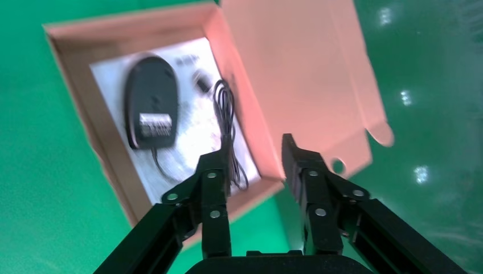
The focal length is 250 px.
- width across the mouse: 61 millimetres
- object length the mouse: 111 millimetres
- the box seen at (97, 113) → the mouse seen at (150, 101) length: 59 millimetres
